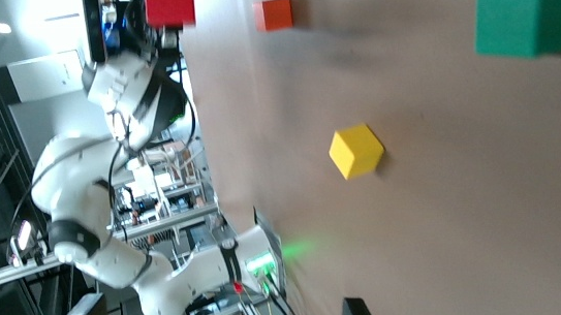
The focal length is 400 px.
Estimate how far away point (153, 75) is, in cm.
54.3
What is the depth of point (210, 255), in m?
1.130
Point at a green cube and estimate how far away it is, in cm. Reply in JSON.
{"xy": [527, 19], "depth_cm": 26.4}
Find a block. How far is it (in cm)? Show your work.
Position in the image: (357, 151)
Edge pixels: (342, 130), (370, 171)
Apparent size = sqrt((370 - 342)^2 + (171 - 130)^2) = 50 px
Actual size: about 7.2 cm
Distance = focal length * actual size / apparent size = 400 * 7.2 / 50 = 57.6 cm
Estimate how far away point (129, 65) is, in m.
0.527
